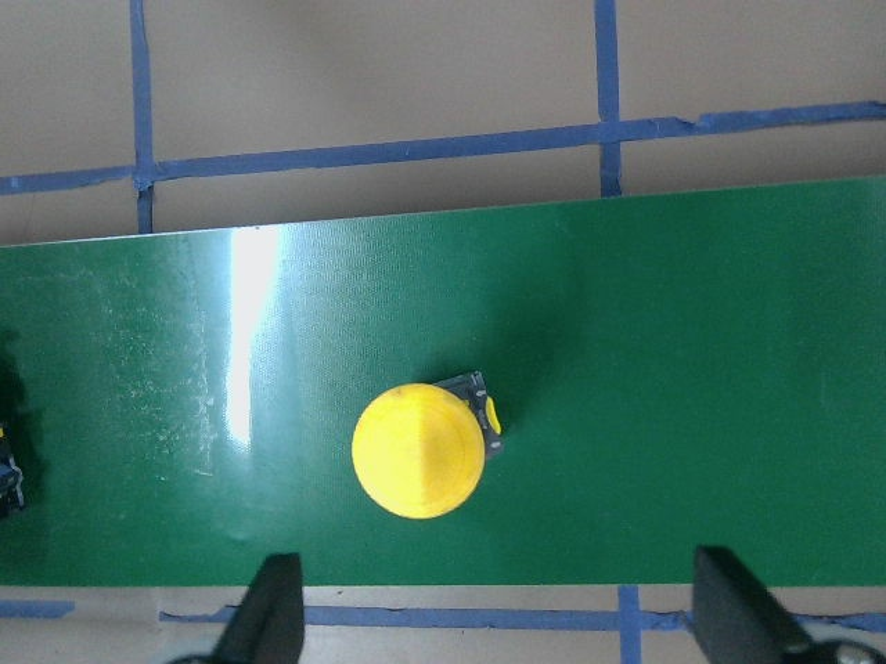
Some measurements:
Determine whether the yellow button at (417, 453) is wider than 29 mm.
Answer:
Yes.
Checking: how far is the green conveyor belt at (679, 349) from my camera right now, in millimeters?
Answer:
From the lens, the green conveyor belt at (679, 349) is about 244 mm away.
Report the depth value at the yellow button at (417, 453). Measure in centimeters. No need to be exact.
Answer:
From the lens, the yellow button at (417, 453) is about 20 cm away.
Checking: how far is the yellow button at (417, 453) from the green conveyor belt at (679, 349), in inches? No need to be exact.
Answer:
The real-world distance between the yellow button at (417, 453) and the green conveyor belt at (679, 349) is approximately 4 in.
